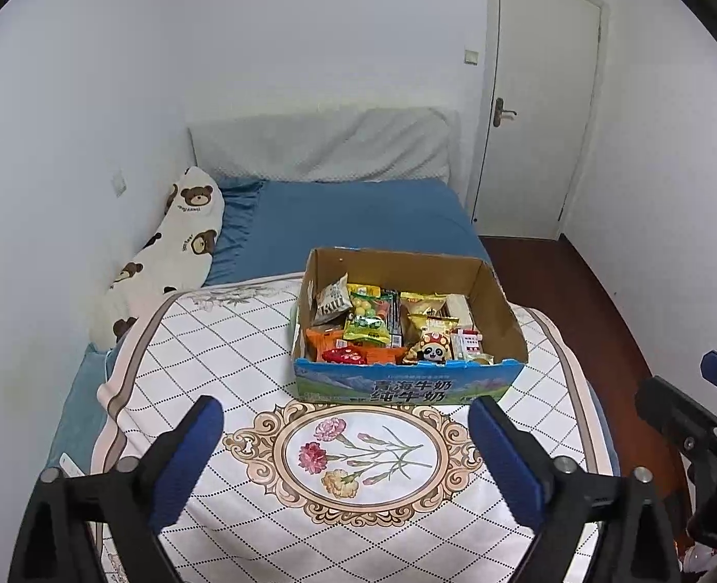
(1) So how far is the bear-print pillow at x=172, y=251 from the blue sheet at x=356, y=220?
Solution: 28.6 inches
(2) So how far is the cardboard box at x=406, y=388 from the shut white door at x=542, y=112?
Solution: 63.9 inches
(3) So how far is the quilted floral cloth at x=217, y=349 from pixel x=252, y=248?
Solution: 31.4 inches
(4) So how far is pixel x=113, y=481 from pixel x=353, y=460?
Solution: 13.3 inches
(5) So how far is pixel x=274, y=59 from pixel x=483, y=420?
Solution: 60.9 inches
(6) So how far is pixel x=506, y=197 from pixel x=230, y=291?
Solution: 63.0 inches
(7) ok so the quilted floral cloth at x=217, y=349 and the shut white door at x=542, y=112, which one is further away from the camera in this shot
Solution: The shut white door
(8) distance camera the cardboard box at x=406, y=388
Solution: 14.3 inches
